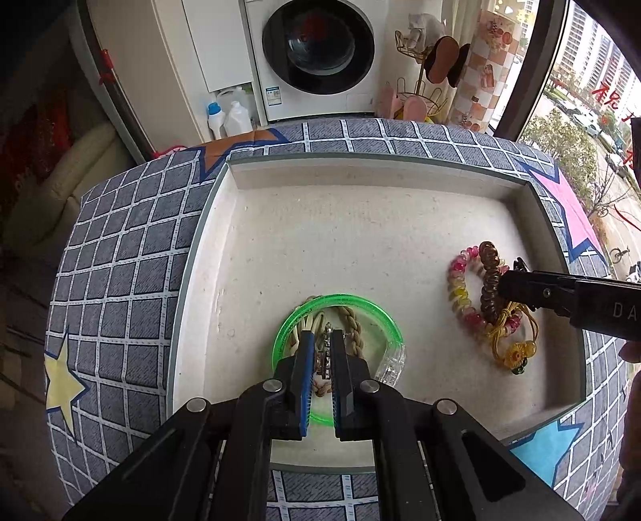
Query: Tell me the distance from the viewpoint to the cloth seen at (x=119, y=257). I need it in cm. Tell me briefly. If something is missing from the image, reply "can't see it".
Result: 18.9 centimetres or so.
Query: 28 centimetres — is pixel (x=169, y=287) closer than that to the camera?
Result: Yes
Query: Estimate depth: the shallow cream tray seen at (x=360, y=225). I need it in cm. Tell me briefly. If something is missing from the image, reply "can't see it".
Result: Roughly 18.5 centimetres.
Query: Between pixel (x=208, y=156) and pixel (x=135, y=260), what's the distance in cm? Tell me briefly.
Result: Roughly 13.7 centimetres in a straight line.
